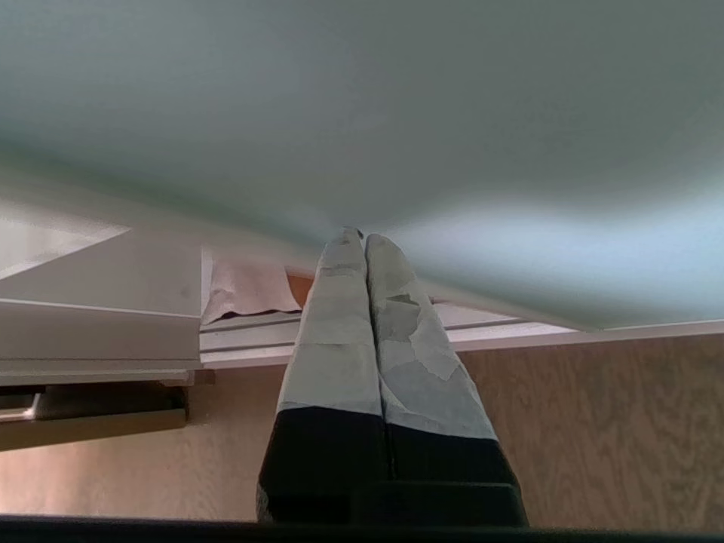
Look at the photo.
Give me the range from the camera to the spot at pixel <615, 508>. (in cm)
Roughly 64.3 centimeters.
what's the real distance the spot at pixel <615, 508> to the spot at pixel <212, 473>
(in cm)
Looks like 75.2 centimeters.
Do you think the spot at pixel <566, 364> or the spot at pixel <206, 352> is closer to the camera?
The spot at pixel <566, 364>, I think.
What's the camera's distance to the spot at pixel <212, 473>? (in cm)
I'd say 101.2 centimeters.
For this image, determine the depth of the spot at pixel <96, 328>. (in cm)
81.2 centimeters from the camera.
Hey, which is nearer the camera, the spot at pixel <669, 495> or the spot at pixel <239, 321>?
The spot at pixel <669, 495>, it seems.
